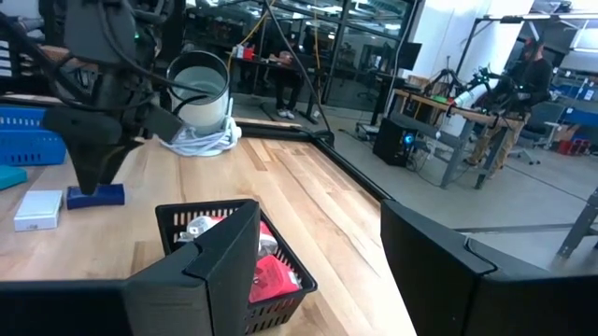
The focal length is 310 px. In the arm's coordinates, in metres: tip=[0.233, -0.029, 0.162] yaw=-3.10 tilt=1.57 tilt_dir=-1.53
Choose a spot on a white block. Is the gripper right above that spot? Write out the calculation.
White block: pixel (35, 217)
Where the gripper would land: below the picture
Error right in the picture ≈ -0.268 m
Error up in the picture ≈ 0.186 m
Picture right, in the arm's axes = (cos(yaw), sin(yaw)) = (cos(-3.10), sin(-3.10)) = (-0.999, -0.042)
Picture up, in the arm's axes = (-sin(yaw), cos(yaw)) = (0.042, -0.999)
Move = error right · picture right + error up · picture up = -0.268 · (-0.999, -0.042) + 0.186 · (0.042, -0.999) = (0.276, -0.175) m
Goal = tip + move = (0.233, -0.029) + (0.276, -0.175) = (0.509, -0.204) m
Length of the move = √(0.276² + (-0.175)²) = 0.327 m
Lined up (within 0.02 m)? 0.327 ≥ 0.02, so no
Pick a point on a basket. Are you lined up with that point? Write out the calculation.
Basket: pixel (271, 312)
Where the gripper would land: below the picture
Error right in the picture ≈ -0.008 m
Error up in the picture ≈ 0.100 m
Picture right, in the arm's axes = (cos(yaw), sin(yaw)) = (cos(-3.10), sin(-3.10)) = (-0.999, -0.042)
Picture up, in the arm's axes = (-sin(yaw), cos(yaw)) = (0.042, -0.999)
Move = error right · picture right + error up · picture up = -0.008 · (-0.999, -0.042) + 0.100 · (0.042, -0.999) = (0.012, -0.100) m
Goal = tip + move = (0.233, -0.029) + (0.012, -0.100) = (0.245, -0.129) m
Length of the move = √(0.012² + (-0.100)²) = 0.101 m
Lined up (within 0.02 m)? 0.101 ≥ 0.02, so no
